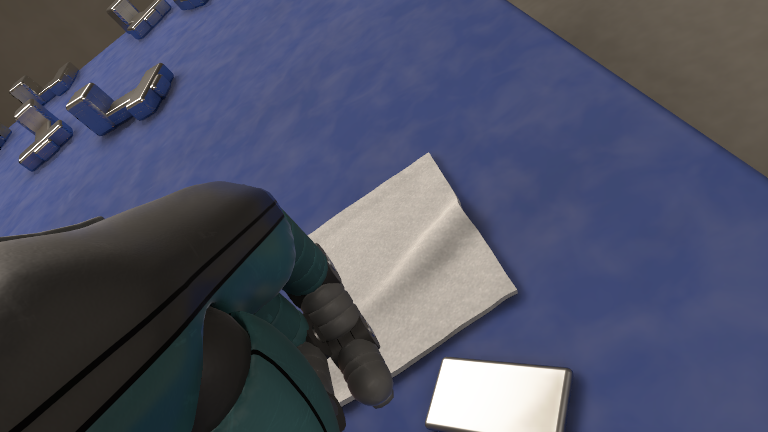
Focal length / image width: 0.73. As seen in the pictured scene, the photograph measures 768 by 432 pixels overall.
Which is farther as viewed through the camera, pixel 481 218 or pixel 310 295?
pixel 481 218

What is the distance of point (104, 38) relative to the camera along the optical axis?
3.222 meters

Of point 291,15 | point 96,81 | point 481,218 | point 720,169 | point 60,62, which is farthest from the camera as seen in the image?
point 60,62

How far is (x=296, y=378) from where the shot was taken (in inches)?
3.64

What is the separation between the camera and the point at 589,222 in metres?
0.396

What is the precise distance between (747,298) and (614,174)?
12.9 centimetres

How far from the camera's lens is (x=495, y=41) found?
600 mm

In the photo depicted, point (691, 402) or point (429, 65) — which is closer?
point (691, 402)

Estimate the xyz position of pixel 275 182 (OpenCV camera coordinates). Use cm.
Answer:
(-12.9, -4.0, 67.0)

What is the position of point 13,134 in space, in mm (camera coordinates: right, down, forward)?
(-1119, -246, 1703)

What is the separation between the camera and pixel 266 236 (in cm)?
11.9

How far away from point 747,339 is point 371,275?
271 millimetres

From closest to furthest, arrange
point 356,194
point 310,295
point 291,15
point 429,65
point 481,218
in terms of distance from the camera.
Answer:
point 310,295 → point 481,218 → point 356,194 → point 429,65 → point 291,15

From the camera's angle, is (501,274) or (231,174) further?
(231,174)

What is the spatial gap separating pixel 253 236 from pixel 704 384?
280 mm

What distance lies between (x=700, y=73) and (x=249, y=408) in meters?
1.650

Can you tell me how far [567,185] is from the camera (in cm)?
42.7

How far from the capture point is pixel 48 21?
10.168 ft

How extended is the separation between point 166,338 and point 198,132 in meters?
0.883

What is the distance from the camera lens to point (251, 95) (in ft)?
2.873

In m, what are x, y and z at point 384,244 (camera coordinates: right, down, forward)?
(0.000, 0.025, 0.492)

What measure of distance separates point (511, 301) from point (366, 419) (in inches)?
5.16

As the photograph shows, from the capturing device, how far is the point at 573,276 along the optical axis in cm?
37.7
